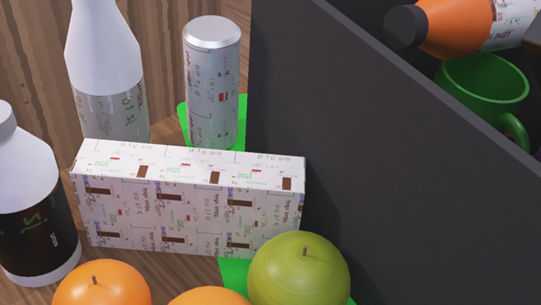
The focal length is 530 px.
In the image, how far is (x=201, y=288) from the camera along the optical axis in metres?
0.36

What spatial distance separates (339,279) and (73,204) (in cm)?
26.2

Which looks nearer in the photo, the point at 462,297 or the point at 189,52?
the point at 462,297

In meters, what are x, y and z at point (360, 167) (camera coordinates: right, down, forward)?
(0.062, 0.010, 0.362)

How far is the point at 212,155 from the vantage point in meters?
0.42

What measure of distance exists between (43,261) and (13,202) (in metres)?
0.07

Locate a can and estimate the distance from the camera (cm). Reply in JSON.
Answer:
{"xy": [212, 81], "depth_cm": 48.4}

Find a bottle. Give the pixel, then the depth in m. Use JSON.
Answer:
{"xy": [459, 26], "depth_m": 0.374}

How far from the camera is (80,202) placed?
0.42 meters

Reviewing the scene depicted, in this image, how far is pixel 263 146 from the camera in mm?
488

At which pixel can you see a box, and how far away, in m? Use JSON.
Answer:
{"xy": [186, 197], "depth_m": 0.406}

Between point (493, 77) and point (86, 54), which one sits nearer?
point (86, 54)

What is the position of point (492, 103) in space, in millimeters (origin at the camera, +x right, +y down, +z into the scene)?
(167, -37, 395)

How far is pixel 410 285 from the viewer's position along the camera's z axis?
35.8cm

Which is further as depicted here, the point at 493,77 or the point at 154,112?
the point at 154,112

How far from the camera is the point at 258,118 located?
47.7cm

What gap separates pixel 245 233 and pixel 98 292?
12.6 centimetres

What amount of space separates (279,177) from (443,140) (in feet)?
0.49

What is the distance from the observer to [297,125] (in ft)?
1.38

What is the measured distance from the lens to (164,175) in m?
0.40
